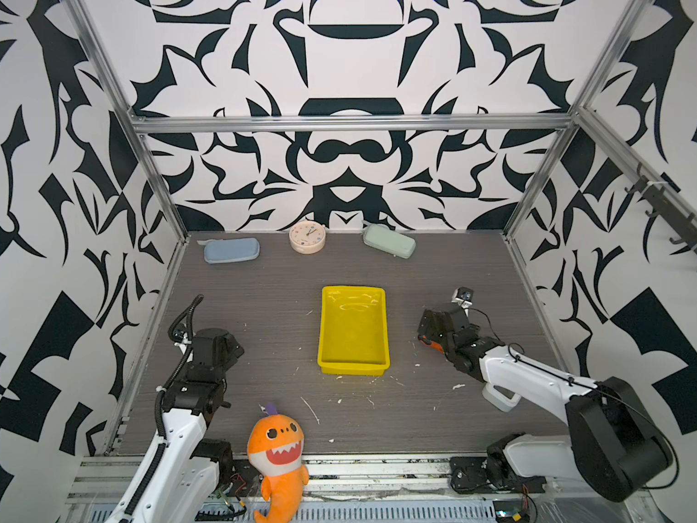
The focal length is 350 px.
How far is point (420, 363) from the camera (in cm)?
92.7
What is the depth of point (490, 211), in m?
1.22
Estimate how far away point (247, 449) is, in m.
0.72
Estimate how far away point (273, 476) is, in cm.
70.1
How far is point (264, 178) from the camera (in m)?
1.11
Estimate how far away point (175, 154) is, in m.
1.05
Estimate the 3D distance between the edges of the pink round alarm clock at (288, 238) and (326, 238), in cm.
13.1
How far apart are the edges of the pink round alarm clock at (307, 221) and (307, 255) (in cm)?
13.0
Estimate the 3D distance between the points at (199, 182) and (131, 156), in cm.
19.7
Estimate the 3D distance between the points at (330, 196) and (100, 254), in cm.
68.0
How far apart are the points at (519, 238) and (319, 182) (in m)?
0.76
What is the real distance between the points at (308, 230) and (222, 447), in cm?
72.9
